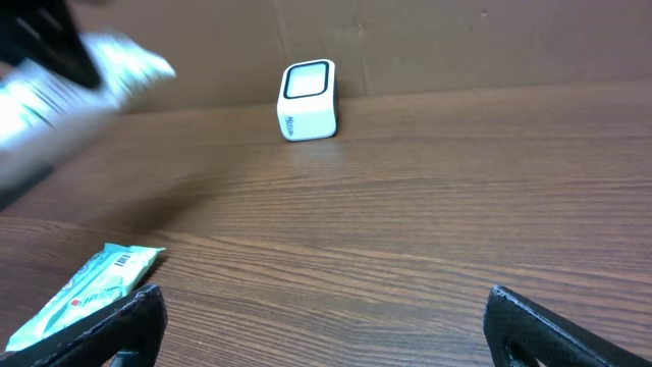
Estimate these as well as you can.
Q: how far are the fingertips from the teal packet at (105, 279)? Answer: 32.5 centimetres
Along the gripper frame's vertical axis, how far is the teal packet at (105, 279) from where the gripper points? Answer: down 15.4 centimetres
